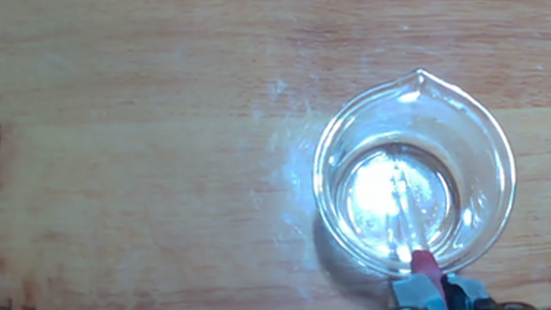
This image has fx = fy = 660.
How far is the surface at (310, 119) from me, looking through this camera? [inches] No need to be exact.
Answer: 13 inches
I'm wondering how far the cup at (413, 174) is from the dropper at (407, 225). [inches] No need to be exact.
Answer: 1 inch
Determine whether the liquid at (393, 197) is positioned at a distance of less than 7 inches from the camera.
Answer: No
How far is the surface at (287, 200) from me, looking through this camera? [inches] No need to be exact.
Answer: 13 inches
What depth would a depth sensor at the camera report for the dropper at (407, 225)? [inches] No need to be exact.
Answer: 12 inches
